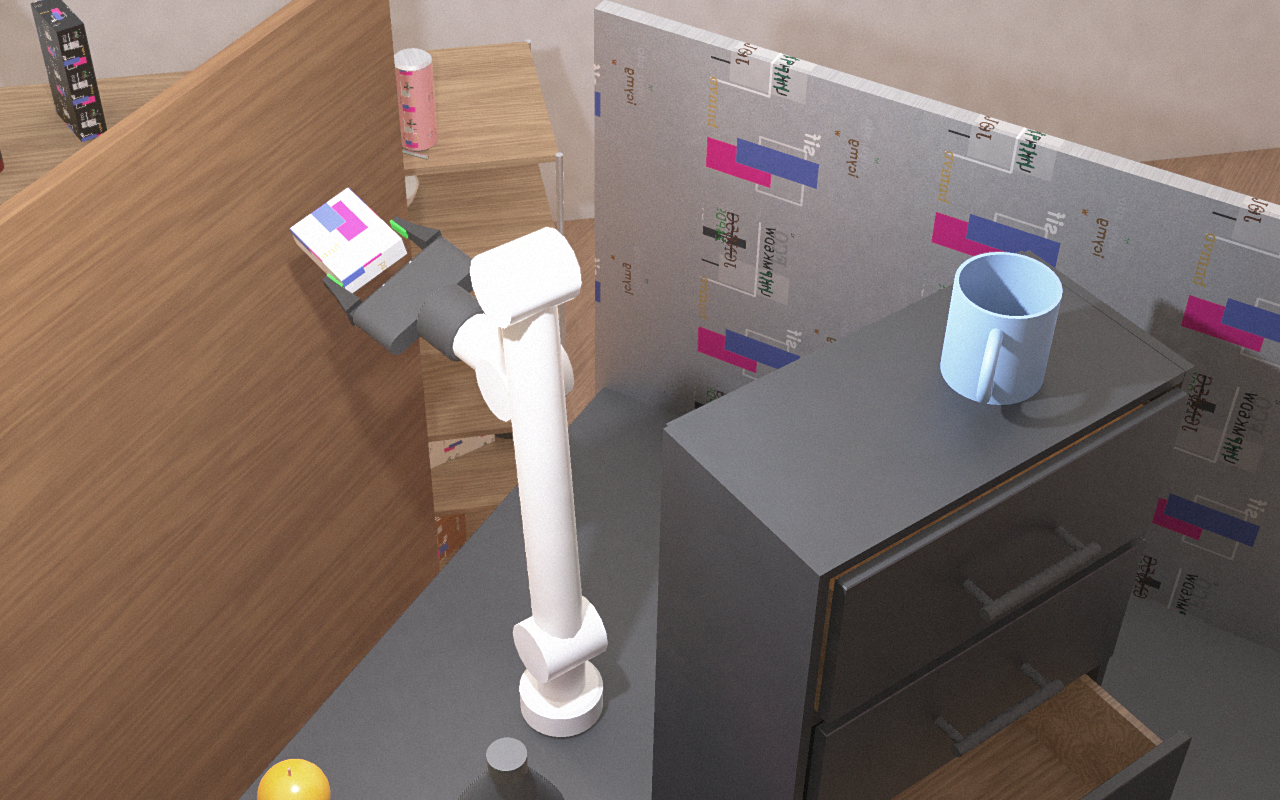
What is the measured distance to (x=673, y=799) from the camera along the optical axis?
1.580 meters

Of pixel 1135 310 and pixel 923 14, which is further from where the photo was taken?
pixel 923 14

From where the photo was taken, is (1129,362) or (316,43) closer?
(1129,362)

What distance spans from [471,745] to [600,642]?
16.6 cm

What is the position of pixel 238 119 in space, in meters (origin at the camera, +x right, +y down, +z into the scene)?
(-0.393, -0.274, 1.767)

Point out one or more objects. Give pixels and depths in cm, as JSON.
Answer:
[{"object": "box", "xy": [348, 240], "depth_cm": 170.9}]

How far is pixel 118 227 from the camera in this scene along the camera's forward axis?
65.55 inches

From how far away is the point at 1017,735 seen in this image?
1.712m

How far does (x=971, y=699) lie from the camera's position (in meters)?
1.448

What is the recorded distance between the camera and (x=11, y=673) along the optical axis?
1.755m

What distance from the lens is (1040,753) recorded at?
5.566 feet

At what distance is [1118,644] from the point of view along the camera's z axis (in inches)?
71.40

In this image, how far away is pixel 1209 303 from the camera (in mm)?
1608

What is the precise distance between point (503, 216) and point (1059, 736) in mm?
1252

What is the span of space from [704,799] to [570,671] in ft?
0.700

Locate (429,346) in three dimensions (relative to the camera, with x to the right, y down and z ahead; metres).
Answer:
(-0.309, -0.079, 2.654)

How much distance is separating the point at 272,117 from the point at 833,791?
2.919 ft

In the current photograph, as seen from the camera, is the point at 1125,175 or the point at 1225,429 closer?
the point at 1125,175
